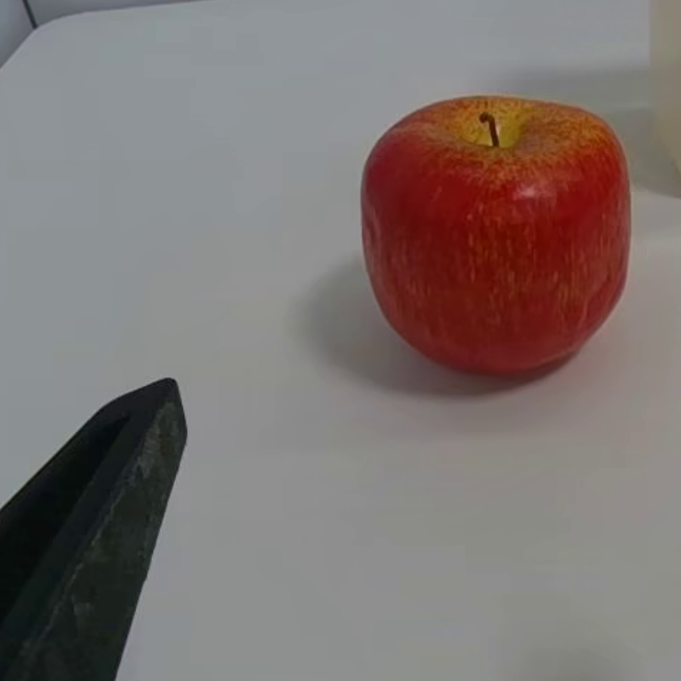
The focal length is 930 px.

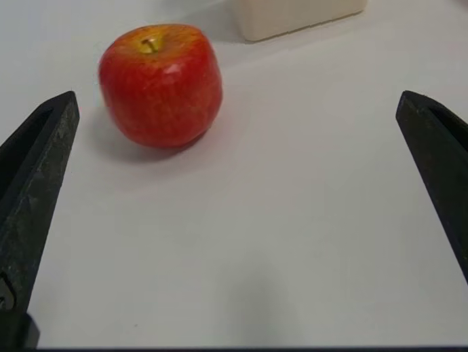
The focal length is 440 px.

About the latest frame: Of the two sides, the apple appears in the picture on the left.
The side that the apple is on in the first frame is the right.
